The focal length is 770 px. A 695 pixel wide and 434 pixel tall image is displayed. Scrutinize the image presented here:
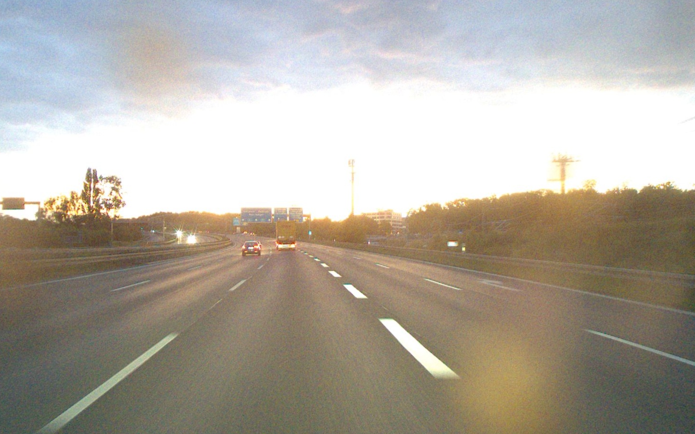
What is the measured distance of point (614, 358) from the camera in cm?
1048

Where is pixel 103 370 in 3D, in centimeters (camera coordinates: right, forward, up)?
(-295, 915, -177)

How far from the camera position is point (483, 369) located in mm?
9473

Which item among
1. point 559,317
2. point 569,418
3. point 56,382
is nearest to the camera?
point 569,418

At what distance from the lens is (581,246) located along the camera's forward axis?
37.2 m

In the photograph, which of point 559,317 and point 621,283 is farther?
point 621,283

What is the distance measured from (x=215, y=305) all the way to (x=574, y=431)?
43.1ft

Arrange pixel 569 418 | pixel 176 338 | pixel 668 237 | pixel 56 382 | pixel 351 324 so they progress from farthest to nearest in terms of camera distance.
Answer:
pixel 668 237 → pixel 351 324 → pixel 176 338 → pixel 56 382 → pixel 569 418

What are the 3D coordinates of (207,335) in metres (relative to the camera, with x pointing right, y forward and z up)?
(-2.31, 12.59, -1.87)

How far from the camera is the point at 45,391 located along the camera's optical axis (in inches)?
307

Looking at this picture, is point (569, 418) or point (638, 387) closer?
point (569, 418)

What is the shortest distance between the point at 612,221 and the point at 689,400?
30.5 m

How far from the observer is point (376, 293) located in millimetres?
22922

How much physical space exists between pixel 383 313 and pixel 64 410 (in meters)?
10.3

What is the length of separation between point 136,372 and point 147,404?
5.93 feet

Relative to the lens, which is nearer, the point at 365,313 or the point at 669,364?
the point at 669,364

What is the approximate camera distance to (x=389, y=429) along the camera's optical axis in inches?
249

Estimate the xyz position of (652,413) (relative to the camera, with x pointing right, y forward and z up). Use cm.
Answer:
(282, 719, -174)

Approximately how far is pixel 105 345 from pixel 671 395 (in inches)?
306

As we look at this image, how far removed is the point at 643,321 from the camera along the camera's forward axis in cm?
1530

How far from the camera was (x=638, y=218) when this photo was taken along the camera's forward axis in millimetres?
36654

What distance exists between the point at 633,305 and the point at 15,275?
2439 centimetres

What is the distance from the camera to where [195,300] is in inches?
800
